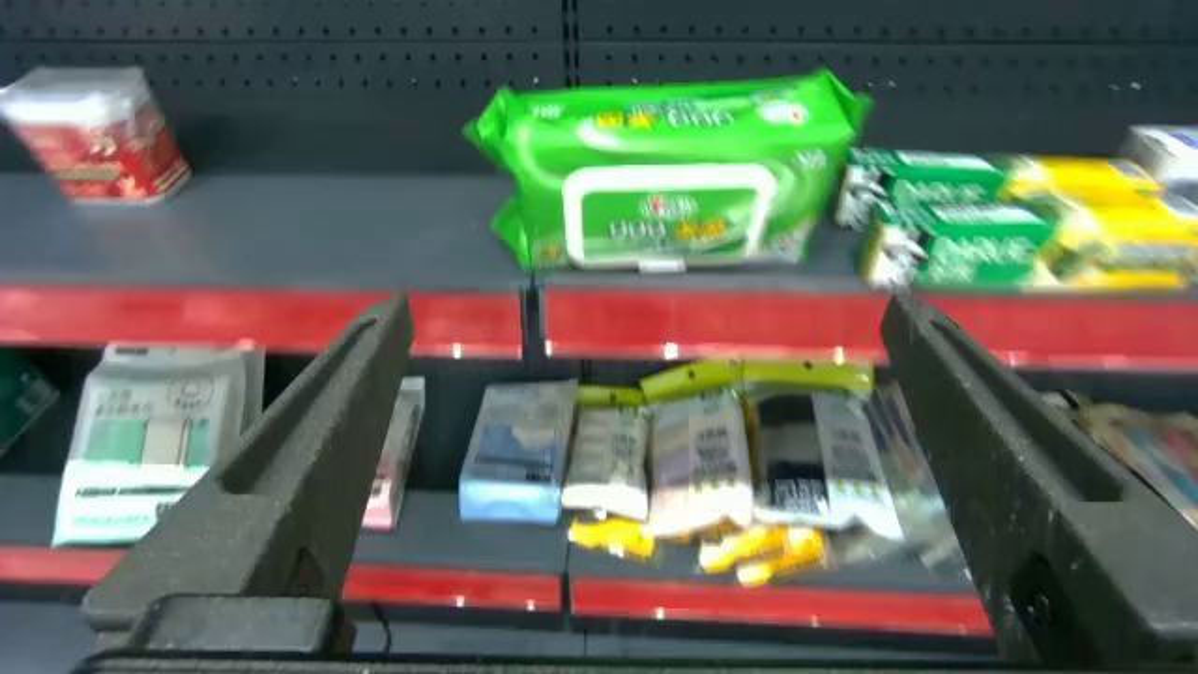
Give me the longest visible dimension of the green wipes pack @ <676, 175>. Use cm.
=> It's 18.0 centimeters long.
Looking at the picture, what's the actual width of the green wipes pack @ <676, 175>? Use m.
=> Best guess: 0.106 meters.
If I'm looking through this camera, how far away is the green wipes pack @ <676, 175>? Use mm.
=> 328 millimeters from the camera.
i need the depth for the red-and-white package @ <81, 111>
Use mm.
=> Close to 440 millimeters.
